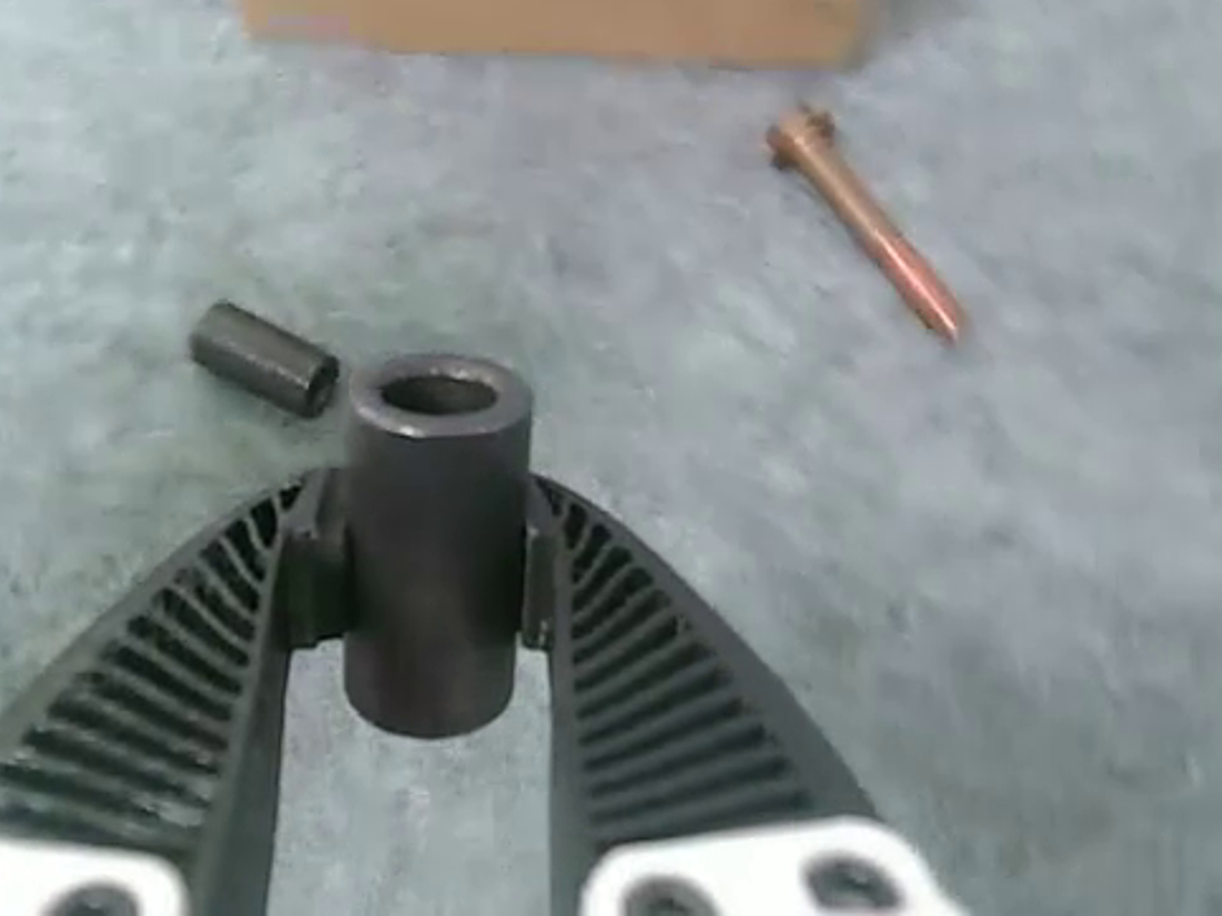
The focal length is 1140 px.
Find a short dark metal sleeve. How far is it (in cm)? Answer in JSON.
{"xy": [433, 479], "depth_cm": 11.5}
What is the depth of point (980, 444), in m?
0.278
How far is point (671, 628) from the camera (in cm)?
10.5
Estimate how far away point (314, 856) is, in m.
0.235
